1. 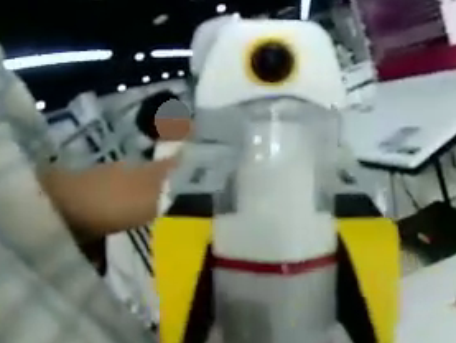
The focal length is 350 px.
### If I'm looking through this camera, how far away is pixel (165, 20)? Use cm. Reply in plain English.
That's 480.8 cm.

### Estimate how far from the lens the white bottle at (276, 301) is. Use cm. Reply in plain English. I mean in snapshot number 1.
Roughly 8.0 cm from the viewpoint.

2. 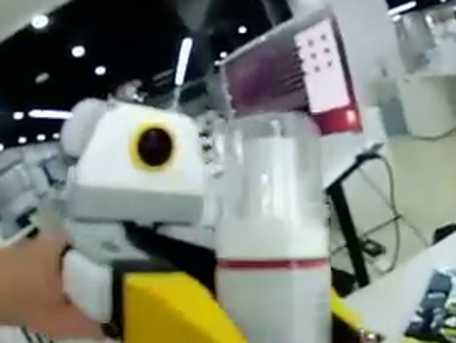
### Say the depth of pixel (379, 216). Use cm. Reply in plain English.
Its depth is about 200.7 cm.

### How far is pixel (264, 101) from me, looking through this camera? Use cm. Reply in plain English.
Its depth is about 67.9 cm.

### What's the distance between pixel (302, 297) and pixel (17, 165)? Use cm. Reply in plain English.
It's about 583.6 cm.

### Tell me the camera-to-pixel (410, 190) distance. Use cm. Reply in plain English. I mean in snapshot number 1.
The depth is 163.1 cm.

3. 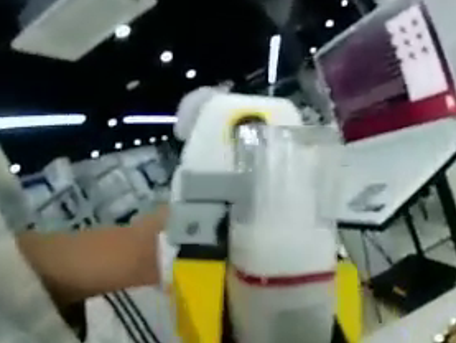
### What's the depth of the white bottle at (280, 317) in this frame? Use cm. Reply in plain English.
The camera is 8.2 cm from the white bottle at (280, 317).

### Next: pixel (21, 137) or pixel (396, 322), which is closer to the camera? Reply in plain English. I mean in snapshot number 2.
pixel (396, 322)

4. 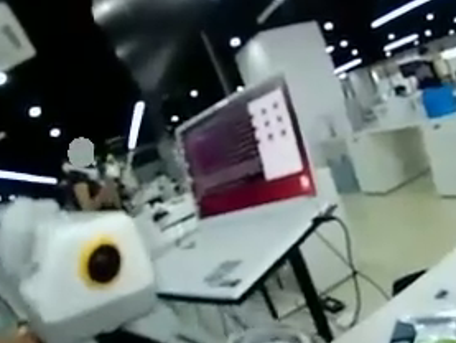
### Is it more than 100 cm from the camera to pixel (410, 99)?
Yes

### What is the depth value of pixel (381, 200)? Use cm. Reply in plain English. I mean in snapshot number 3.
Approximately 39.7 cm.

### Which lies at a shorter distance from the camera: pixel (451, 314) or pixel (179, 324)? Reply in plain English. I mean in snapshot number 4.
Pixel (179, 324) is closest.

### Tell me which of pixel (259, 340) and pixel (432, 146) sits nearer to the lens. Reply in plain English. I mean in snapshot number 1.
Pixel (259, 340) sits closer.

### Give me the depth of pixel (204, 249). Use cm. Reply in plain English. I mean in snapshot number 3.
13.7 cm or so.

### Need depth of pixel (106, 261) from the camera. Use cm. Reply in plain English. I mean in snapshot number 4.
Pixel (106, 261) sits about 16.5 cm away.

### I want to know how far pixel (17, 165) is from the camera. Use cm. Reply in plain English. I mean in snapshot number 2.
The camera is 480.9 cm from pixel (17, 165).

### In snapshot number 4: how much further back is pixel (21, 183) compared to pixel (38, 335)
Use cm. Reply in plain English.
My estimate is 477.3 cm.

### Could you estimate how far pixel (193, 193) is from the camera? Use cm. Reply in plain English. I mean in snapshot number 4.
Its depth is about 79.4 cm.

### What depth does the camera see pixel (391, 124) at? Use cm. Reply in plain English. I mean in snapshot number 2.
390.3 cm from the camera.

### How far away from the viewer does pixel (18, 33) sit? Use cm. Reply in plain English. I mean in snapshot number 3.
Its depth is about 205.6 cm.

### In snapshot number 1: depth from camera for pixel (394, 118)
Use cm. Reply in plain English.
I'd say 47.1 cm.

